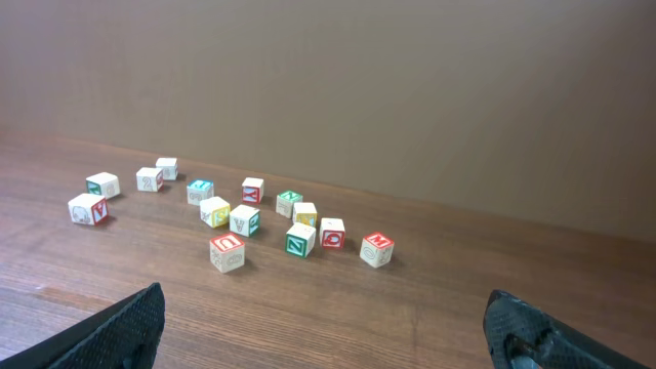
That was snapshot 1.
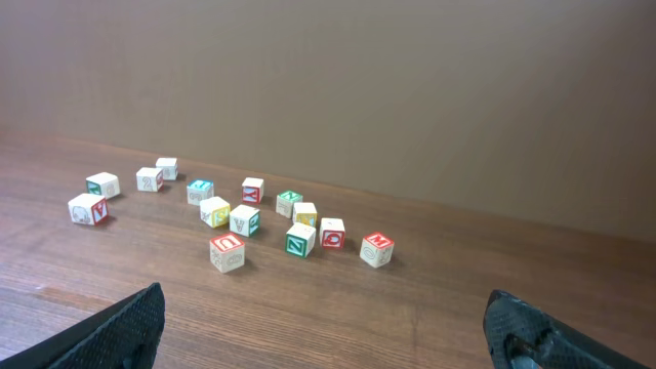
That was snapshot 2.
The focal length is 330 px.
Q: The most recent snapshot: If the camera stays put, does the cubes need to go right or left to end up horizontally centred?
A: Right
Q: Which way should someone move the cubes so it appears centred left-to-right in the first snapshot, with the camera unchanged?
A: Right
